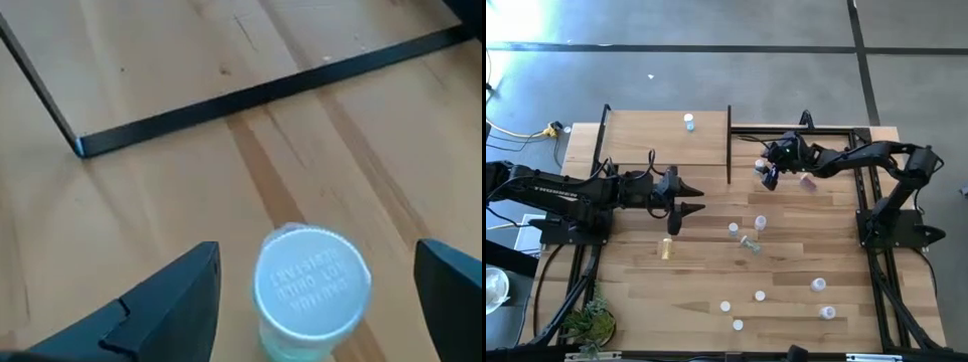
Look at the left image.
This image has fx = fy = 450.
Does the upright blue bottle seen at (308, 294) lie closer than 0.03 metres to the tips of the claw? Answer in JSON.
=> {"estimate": true}
